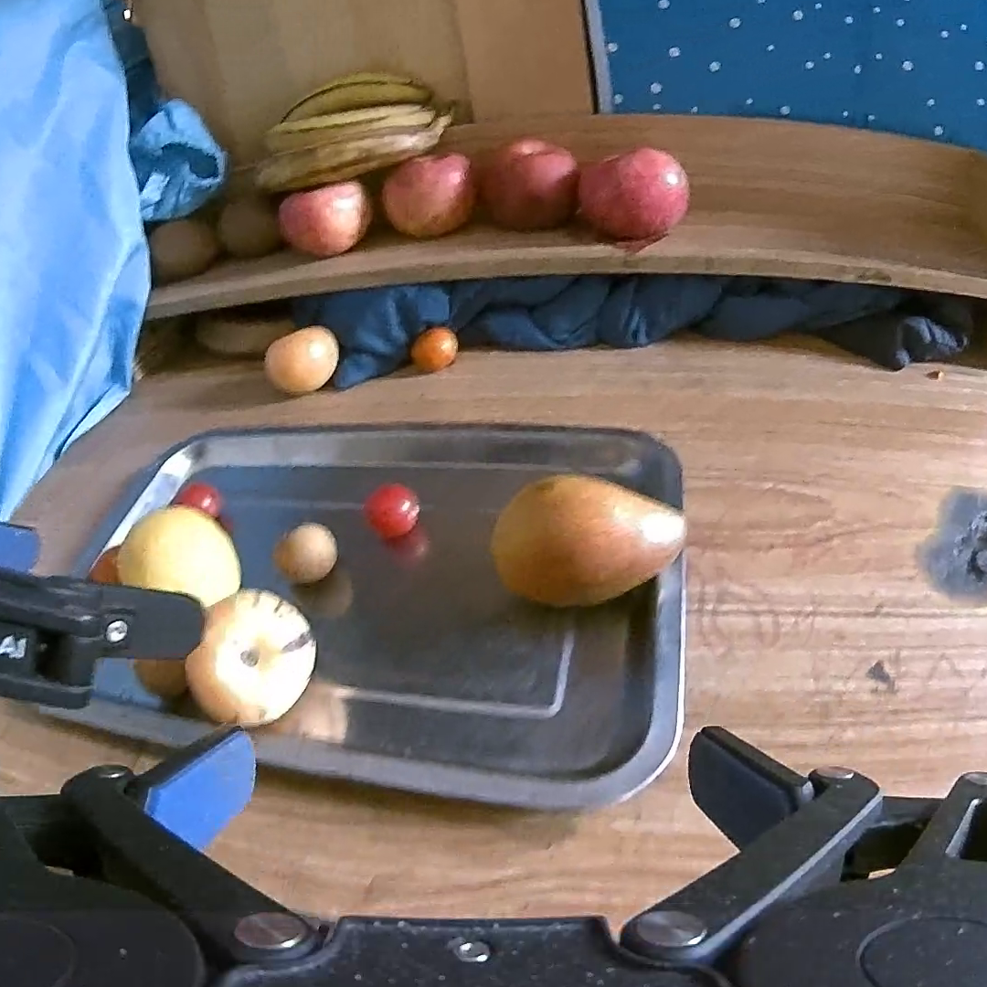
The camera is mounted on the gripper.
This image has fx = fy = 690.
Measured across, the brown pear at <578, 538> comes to 0.070 m.
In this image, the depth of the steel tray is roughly 0.261 m.
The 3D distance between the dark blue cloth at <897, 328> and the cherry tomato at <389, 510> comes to 0.337 m.
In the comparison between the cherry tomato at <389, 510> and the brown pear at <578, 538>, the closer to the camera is the brown pear.
